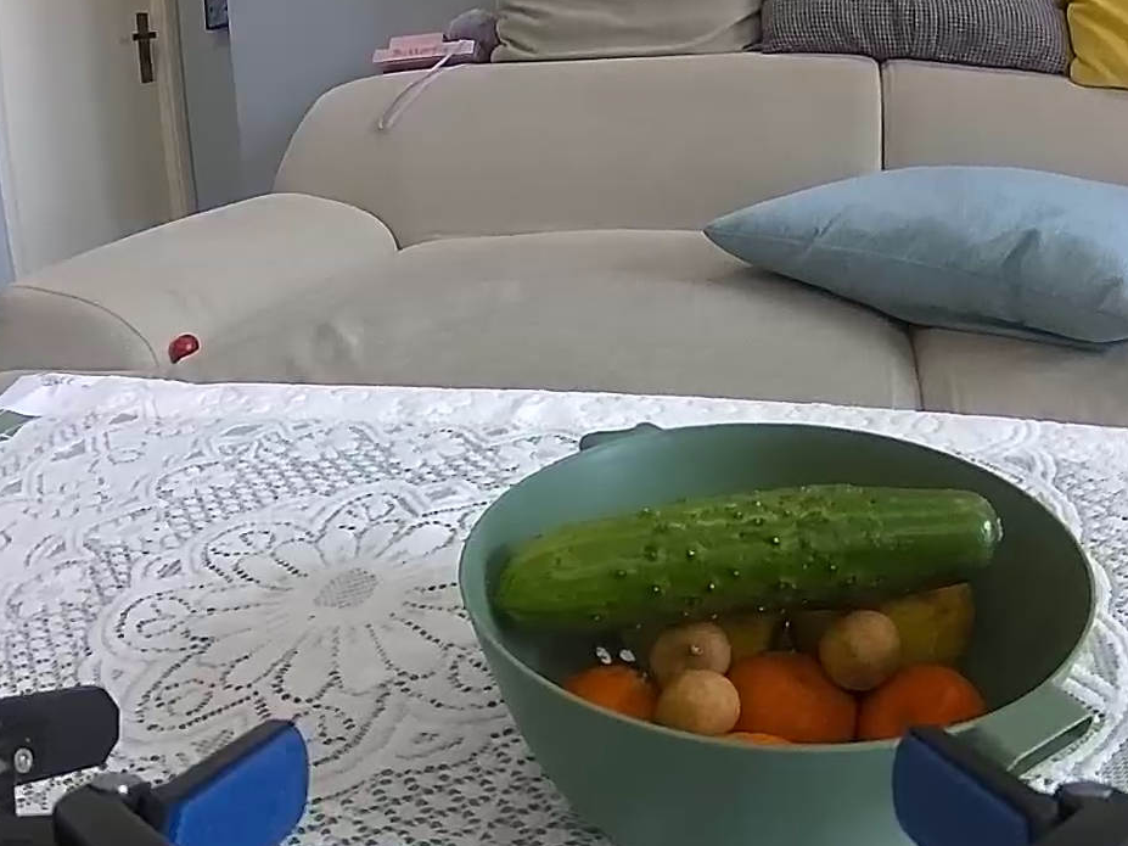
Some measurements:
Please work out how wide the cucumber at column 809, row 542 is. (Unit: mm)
The cucumber at column 809, row 542: about 35 mm.
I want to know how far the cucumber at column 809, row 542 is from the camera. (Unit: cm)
26.8 cm.
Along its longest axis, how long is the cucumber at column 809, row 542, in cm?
I'd put the cucumber at column 809, row 542 at 15.8 cm.
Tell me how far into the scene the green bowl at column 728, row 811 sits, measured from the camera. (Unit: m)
The green bowl at column 728, row 811 sits about 0.209 m away.
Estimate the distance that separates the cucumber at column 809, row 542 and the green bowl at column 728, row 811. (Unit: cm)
Straight line: 9.2 cm.
